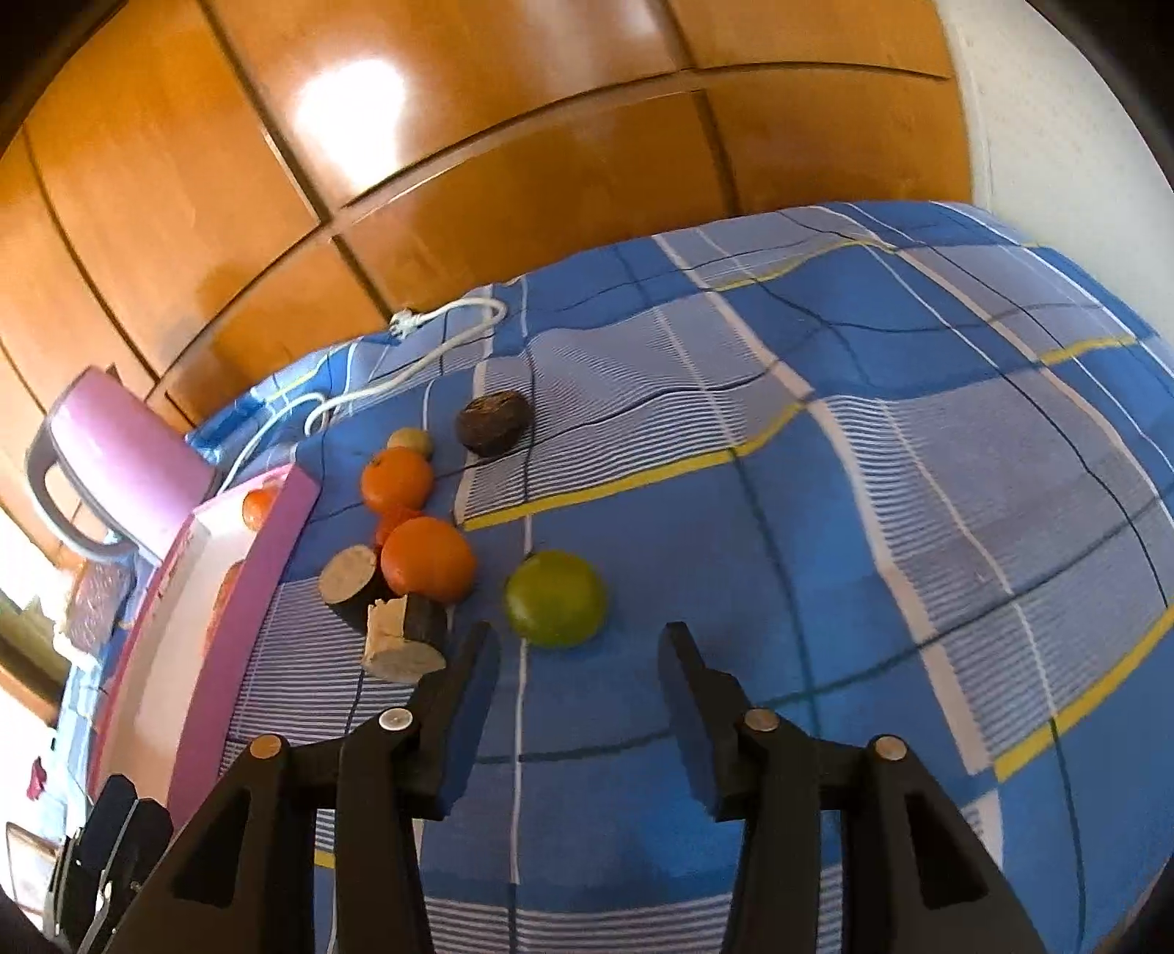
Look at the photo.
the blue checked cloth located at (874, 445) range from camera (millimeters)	147
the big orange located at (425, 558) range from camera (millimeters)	165
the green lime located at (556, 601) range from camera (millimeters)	139
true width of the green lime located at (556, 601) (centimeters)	3.3
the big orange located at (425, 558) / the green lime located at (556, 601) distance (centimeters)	5.9
